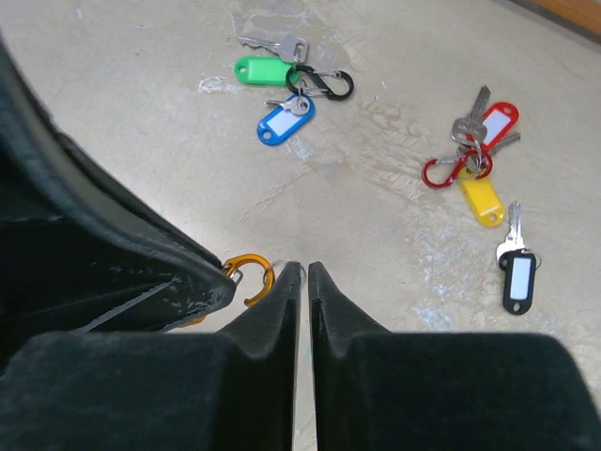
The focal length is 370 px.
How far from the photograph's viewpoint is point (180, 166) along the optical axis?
0.264m

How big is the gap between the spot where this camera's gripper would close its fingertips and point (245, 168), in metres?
0.139

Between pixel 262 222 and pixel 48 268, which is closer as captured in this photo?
pixel 48 268

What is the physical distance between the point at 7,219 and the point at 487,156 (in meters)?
0.280

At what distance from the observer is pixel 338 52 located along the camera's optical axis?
0.283 m

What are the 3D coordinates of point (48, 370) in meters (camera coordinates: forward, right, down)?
(0.033, -0.023, 0.013)

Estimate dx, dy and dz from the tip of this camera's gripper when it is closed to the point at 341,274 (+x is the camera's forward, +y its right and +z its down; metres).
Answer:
(0.113, 0.026, 0.016)

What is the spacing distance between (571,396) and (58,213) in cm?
8.3

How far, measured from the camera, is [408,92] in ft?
0.927

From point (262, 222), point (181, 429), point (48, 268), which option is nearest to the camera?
point (181, 429)

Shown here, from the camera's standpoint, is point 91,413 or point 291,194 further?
point 291,194

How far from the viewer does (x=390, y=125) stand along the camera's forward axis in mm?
278

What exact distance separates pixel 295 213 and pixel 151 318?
15.6cm

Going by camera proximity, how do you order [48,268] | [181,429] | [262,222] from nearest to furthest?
[181,429]
[48,268]
[262,222]

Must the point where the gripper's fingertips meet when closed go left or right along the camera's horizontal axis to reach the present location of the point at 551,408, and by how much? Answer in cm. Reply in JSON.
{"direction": "right", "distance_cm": 2.2}

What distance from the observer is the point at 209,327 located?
25.3 centimetres

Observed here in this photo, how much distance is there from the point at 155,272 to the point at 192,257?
0.012 meters

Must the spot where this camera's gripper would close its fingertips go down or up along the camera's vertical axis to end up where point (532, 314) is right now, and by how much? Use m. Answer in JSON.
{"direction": "down", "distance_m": 0.046}

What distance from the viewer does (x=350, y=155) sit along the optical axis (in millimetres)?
274

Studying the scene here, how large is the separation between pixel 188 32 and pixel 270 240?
0.171 m

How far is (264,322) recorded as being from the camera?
0.085 m

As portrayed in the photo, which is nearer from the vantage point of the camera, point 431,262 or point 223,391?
point 223,391

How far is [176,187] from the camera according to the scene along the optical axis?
0.262 meters

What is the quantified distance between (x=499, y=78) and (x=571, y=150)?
8.0cm

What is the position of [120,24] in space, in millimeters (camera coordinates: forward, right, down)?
(275, -140, -155)

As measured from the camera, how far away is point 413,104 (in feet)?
0.924

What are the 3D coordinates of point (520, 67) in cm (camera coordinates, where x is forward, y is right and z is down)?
(29.2, 17.1, -13.1)
